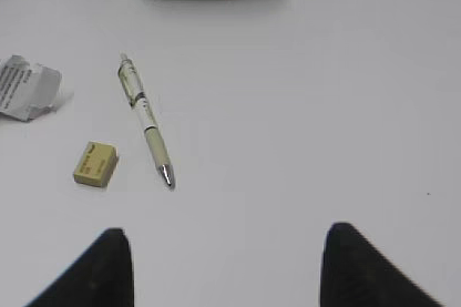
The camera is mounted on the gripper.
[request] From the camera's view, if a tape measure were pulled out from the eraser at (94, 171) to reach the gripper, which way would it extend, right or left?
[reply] right
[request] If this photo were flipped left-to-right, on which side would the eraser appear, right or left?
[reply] right
